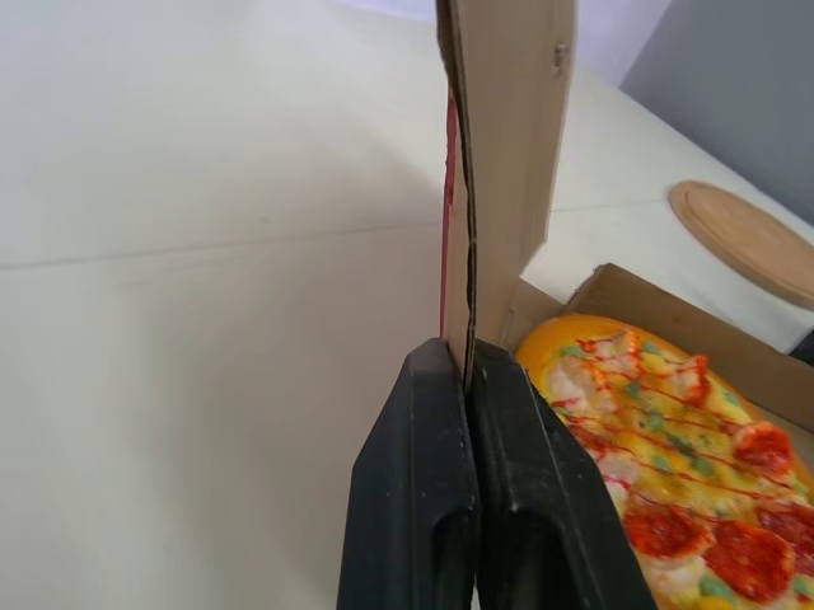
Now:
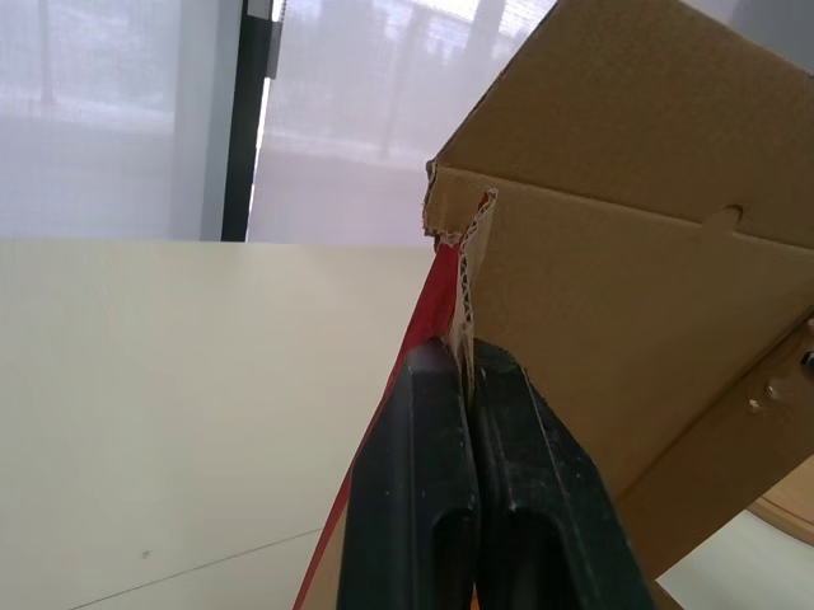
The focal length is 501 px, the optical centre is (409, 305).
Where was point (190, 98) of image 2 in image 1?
out of view
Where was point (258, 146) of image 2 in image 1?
out of view
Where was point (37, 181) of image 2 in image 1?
out of view
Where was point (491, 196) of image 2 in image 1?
moved
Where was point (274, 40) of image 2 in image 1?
out of view
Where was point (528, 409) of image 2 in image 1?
on the gripper
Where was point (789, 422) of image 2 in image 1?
out of view
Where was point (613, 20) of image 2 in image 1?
out of view
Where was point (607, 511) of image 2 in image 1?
on the gripper
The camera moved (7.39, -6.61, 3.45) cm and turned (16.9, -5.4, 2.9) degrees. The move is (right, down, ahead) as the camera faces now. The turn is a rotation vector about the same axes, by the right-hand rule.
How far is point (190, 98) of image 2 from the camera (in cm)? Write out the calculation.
In image 1: out of view, so can't triangulate
Depth ≈ 69.3 cm
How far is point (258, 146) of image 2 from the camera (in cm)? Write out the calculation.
In image 1: out of view, so can't triangulate
Depth ≈ 76.7 cm
